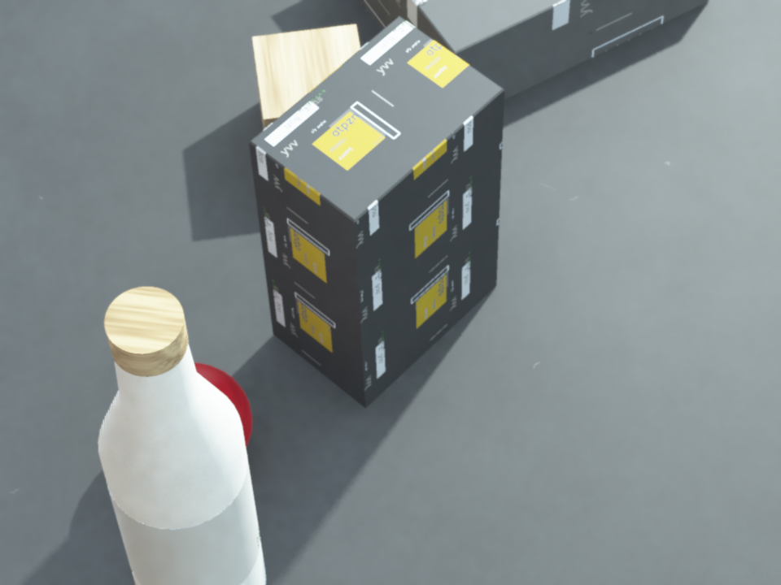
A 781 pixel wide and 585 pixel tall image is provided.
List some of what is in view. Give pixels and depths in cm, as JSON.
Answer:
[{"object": "box", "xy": [381, 208], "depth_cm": 92.0}]

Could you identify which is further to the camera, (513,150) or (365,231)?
(513,150)

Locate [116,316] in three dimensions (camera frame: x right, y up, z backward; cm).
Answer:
(-10.4, -0.9, -80.1)

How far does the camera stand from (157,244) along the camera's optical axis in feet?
3.605

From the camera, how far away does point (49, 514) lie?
1.015 metres

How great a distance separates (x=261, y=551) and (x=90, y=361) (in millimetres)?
153

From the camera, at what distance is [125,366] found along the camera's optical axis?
803 millimetres

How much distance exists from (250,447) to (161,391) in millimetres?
220

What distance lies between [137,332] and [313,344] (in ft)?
0.806

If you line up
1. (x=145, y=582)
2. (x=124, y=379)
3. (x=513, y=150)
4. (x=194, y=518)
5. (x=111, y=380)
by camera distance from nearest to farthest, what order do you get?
1. (x=124, y=379)
2. (x=194, y=518)
3. (x=145, y=582)
4. (x=111, y=380)
5. (x=513, y=150)

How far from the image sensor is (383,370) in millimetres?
1031

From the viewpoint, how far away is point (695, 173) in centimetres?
111.7

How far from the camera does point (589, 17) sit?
1.128 metres

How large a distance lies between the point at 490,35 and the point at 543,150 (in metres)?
0.073

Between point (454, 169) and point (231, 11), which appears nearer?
point (454, 169)

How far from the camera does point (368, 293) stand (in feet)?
3.158

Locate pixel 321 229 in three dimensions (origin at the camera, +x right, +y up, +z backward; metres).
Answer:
(-0.030, 0.028, -0.937)

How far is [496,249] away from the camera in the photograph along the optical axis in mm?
1050
